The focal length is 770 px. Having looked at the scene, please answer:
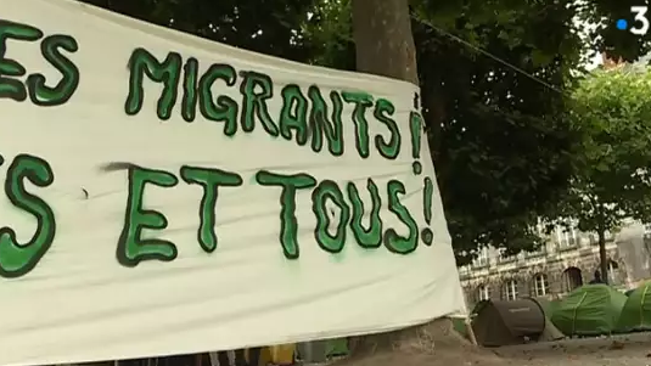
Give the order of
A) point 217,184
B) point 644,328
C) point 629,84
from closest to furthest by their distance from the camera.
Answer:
1. point 217,184
2. point 644,328
3. point 629,84

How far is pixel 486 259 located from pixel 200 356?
3082 centimetres

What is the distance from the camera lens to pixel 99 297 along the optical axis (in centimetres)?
400

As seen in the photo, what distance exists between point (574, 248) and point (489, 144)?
2630cm

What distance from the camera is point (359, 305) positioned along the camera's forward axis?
16.8 feet

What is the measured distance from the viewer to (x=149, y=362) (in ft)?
43.2

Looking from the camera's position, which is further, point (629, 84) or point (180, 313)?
point (629, 84)

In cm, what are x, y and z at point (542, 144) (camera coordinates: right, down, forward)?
(339, -61, 1205)

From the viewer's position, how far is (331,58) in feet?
39.8

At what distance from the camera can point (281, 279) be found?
477 cm

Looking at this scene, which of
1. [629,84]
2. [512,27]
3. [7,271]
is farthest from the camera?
[629,84]

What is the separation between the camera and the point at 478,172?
11444 millimetres

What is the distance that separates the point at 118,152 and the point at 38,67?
0.62 metres

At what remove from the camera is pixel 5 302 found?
369 centimetres

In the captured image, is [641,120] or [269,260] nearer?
[269,260]

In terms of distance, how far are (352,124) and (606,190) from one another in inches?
593

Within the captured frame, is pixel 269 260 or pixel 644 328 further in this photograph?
pixel 644 328

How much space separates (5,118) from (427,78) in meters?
9.14

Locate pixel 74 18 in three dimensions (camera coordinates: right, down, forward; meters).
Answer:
(-1.43, -0.94, 4.39)

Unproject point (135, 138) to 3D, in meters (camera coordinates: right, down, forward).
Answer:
(-1.08, -0.26, 4.39)

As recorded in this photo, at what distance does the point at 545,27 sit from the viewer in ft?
32.2

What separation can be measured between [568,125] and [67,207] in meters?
10.1

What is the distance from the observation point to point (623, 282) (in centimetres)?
3350
